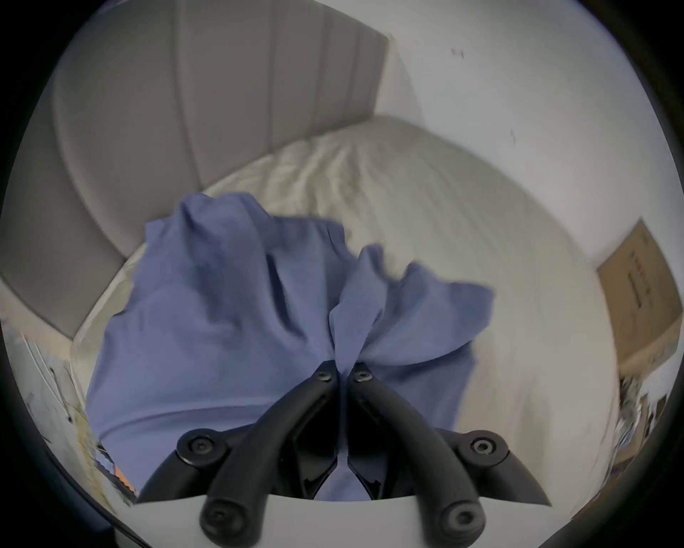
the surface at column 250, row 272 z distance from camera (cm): 18
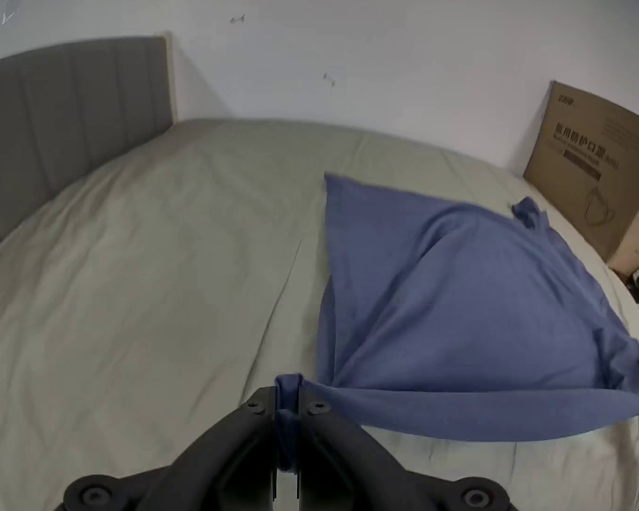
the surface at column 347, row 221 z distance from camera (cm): 34
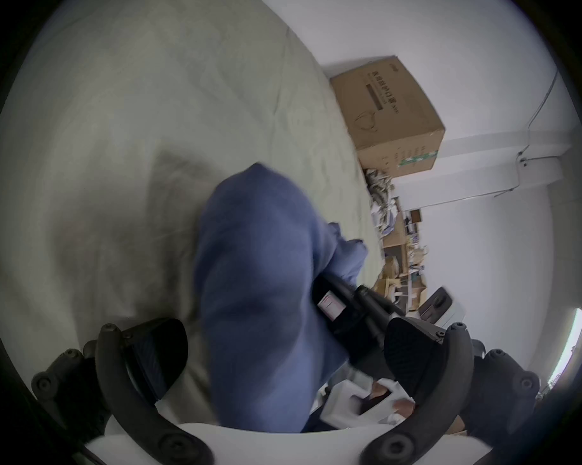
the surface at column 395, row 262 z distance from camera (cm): 184
